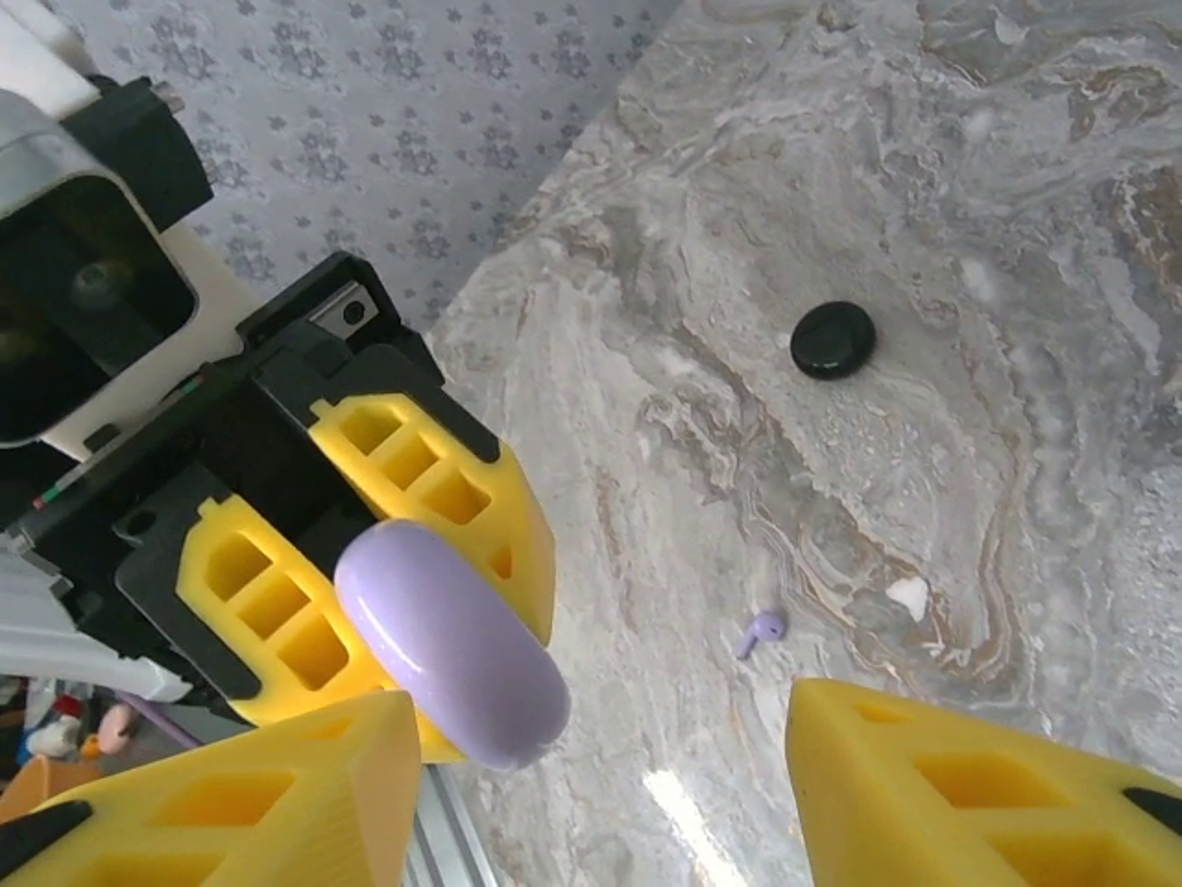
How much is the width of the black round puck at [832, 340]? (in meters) 0.049
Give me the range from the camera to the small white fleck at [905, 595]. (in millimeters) 356
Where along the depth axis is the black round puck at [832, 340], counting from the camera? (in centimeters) 41.6
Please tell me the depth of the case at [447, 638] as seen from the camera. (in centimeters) 11.8
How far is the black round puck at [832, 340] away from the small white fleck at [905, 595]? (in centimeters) 14.9
